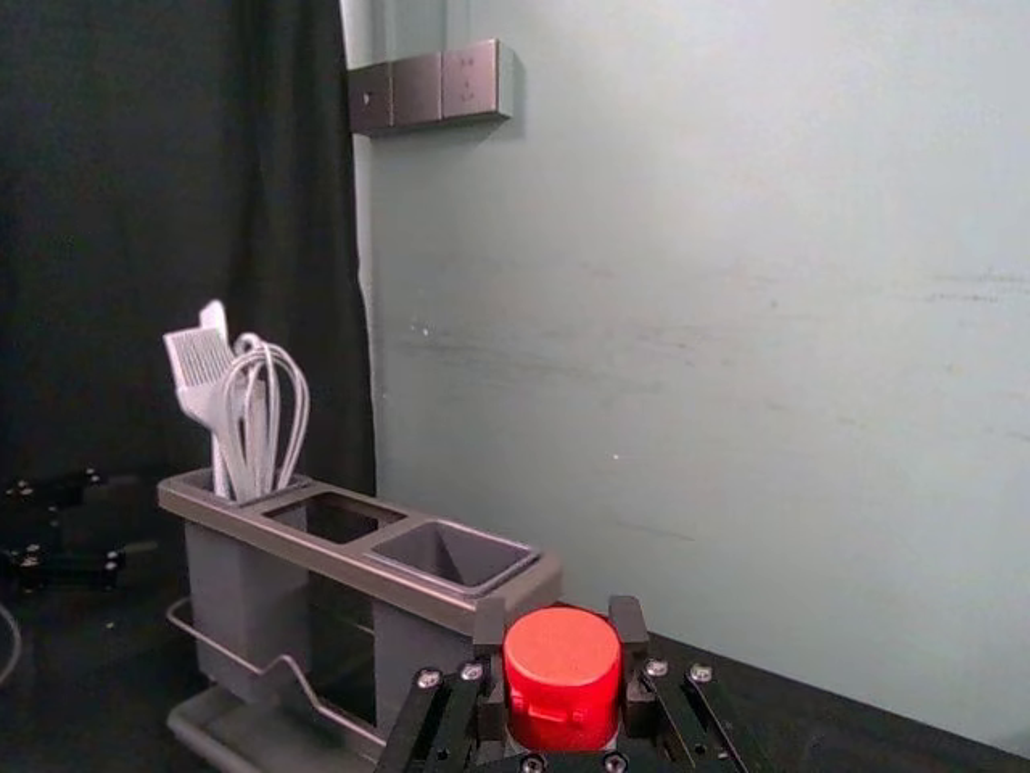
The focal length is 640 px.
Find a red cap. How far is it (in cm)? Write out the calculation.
Position in the image: (564, 656)
Edges: (507, 678), (620, 678)
Apparent size = 620 - 507 = 113 px
Physical size ≈ 2.4 cm
Depth = focal length * physical size / apparent size = 640 * 2.4 / 113 = 13.6 cm
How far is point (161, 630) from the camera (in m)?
0.49
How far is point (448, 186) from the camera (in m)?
0.90
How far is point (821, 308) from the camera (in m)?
0.67
